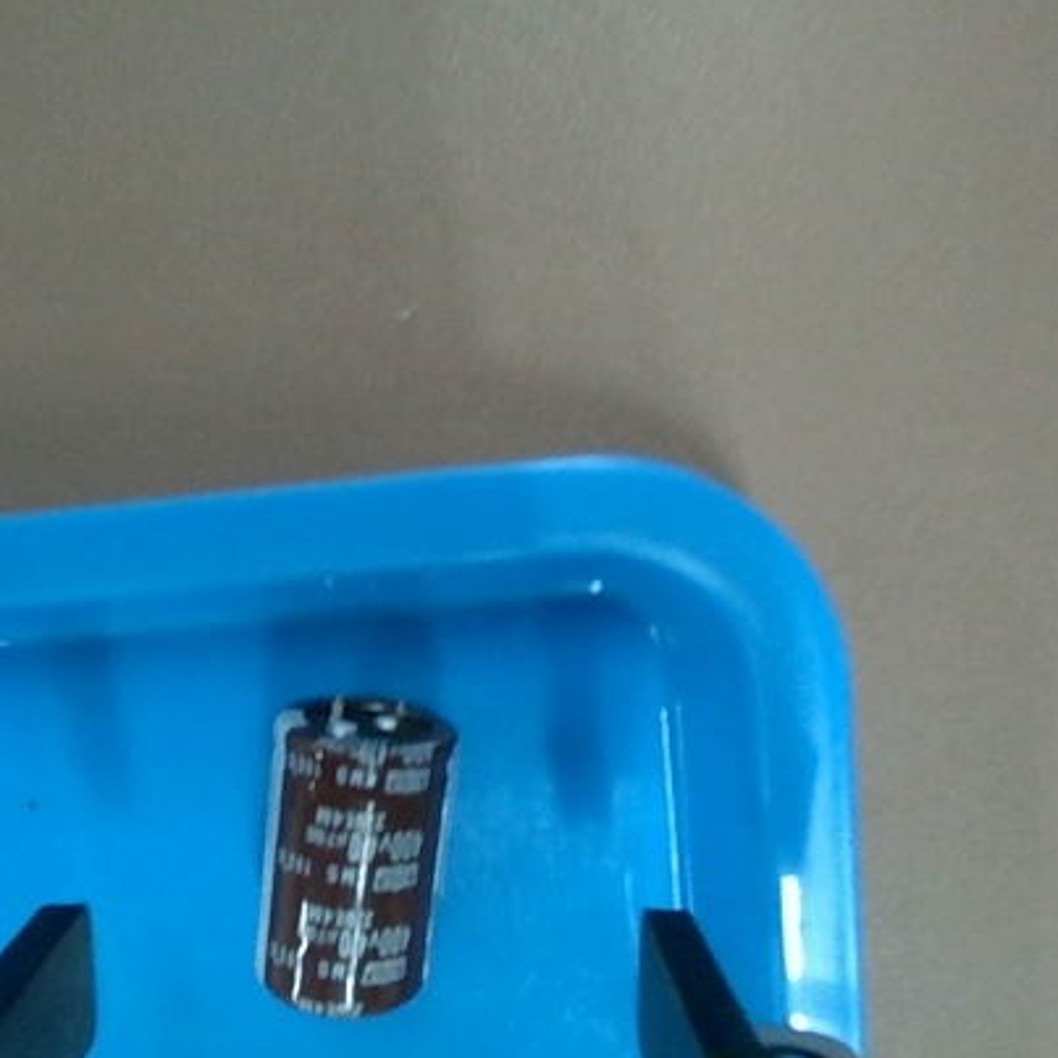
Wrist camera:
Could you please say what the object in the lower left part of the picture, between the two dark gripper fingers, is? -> It is a cylindrical electrolytic capacitor.
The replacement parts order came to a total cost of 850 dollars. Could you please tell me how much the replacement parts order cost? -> The replacement parts order cost 850 dollars.
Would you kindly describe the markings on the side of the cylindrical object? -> It has rows of pale printed letters and numbers repeated along its dark brown side.
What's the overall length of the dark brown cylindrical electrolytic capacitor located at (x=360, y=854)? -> roughly 52 mm
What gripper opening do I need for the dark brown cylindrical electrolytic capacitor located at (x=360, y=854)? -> roughly 26 mm
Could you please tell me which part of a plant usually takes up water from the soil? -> The roots usually take up water from the soil.
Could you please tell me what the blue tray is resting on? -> The blue tray is resting on a plain brownish-grey surface.
